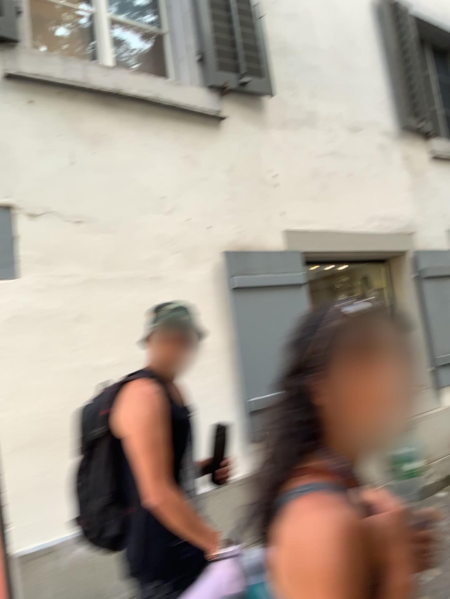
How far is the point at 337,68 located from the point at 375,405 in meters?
4.14

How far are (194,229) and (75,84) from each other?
1.06m

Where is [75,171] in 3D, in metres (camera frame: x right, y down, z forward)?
(-0.83, -0.70, 2.75)

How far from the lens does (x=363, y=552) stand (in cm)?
70

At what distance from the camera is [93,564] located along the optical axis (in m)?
2.38

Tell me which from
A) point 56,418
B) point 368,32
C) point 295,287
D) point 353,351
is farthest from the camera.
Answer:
point 368,32

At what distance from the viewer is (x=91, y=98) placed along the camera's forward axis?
287 centimetres

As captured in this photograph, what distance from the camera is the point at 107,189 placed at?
9.36ft

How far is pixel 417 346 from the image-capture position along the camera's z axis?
4.39 m

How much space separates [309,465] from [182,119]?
9.34ft

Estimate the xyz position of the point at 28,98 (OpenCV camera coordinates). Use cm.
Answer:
(-105, -106, 266)

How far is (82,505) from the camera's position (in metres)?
1.65

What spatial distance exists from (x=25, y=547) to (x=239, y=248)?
2.05m

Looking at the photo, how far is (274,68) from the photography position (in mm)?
3807

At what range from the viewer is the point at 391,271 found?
15.1 feet

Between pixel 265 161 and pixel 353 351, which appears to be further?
pixel 265 161

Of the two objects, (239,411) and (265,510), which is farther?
(239,411)

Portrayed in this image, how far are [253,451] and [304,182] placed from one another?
3198 millimetres

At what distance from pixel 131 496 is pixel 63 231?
1561mm

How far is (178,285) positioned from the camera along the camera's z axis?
119 inches

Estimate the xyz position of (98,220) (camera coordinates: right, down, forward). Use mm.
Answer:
(-711, -435, 2799)

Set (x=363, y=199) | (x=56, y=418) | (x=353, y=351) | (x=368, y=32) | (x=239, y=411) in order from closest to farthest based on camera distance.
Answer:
(x=353, y=351)
(x=56, y=418)
(x=239, y=411)
(x=363, y=199)
(x=368, y=32)

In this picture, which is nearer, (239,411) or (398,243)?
(239,411)
